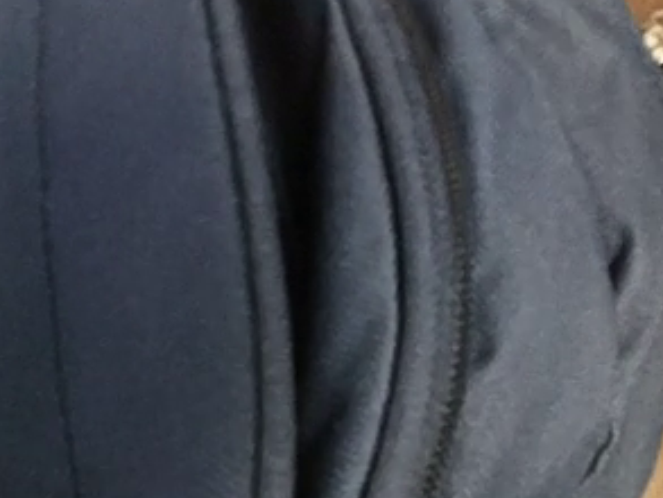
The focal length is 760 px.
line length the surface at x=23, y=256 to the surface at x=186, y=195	2.4 cm.
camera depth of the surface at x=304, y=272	10.0 cm.
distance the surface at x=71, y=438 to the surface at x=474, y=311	5.5 cm.
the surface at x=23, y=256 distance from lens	9.8 cm.
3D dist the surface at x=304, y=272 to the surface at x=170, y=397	2.4 cm.
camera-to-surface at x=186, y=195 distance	10.0 cm.
